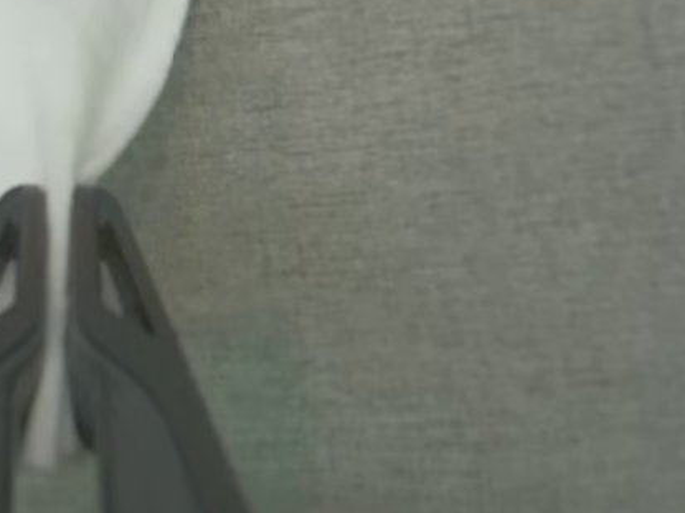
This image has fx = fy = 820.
Input: is the camera less than 2 in away from the spot at pixel x=76, y=80
Yes or no?
Output: No.
Input: The spot at pixel x=197, y=0 — depth? Report lengths in inches. No need to be exact. Digits only.
Output: 6
Input: At what distance from the camera does the spot at pixel x=464, y=183 appear? Report lengths in inches. No need to be exact. Digits only.
Output: 6
